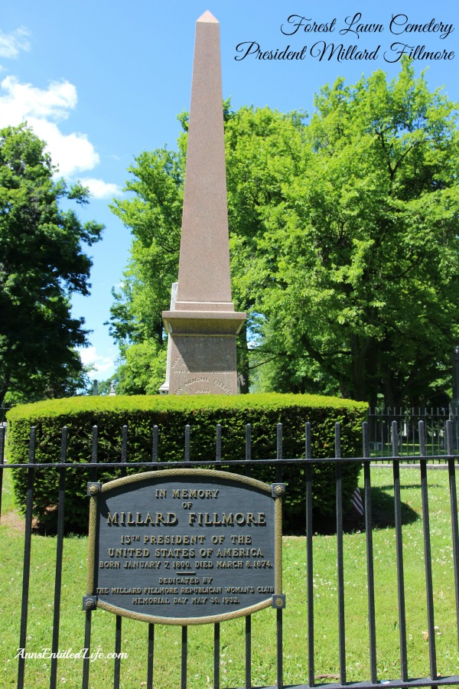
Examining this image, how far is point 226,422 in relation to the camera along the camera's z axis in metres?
6.71

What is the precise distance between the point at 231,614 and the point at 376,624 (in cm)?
220

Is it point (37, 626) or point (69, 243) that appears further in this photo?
point (69, 243)

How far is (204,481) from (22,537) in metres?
4.88

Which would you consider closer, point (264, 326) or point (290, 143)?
point (290, 143)

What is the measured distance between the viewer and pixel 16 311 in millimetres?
25469

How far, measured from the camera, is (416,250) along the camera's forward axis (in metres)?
19.4

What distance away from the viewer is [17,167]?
90.3 feet

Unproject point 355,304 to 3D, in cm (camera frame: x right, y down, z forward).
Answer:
(439, -140, 1902)

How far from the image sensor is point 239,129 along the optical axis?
78.1 feet

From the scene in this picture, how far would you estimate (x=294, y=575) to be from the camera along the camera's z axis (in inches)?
211

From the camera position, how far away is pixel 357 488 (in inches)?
334

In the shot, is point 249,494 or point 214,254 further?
point 214,254

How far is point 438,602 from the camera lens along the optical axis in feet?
15.5

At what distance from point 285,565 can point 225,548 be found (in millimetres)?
3237

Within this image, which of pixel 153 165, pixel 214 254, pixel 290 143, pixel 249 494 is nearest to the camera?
pixel 249 494

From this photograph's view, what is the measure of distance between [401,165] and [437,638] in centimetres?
1954

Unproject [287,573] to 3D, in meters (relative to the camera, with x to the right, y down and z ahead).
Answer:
(0.57, 2.26, 5.39)

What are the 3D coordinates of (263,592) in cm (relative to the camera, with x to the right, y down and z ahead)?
(17, 121, 267)

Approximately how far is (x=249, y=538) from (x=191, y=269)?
6.51 meters

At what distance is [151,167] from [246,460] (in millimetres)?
23059

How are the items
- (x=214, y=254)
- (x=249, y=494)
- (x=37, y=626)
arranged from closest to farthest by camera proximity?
1. (x=249, y=494)
2. (x=37, y=626)
3. (x=214, y=254)

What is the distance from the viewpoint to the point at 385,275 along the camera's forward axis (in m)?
20.1
